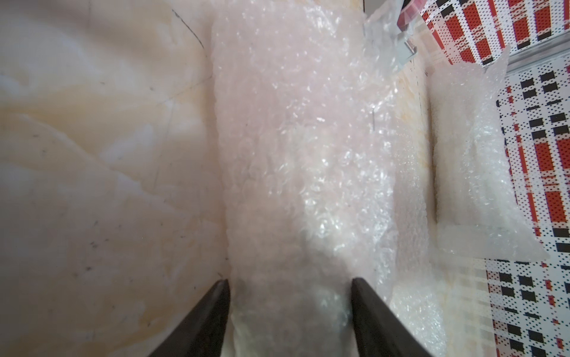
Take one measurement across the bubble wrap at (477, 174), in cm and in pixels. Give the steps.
True size ≈ 30.4 cm
Edges: (456, 64), (494, 258)
Apparent size = √((494 − 456)² + (258 − 64)²) = 198 px
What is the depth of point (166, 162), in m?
0.10
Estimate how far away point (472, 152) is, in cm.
29.9
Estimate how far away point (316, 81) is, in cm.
10.3
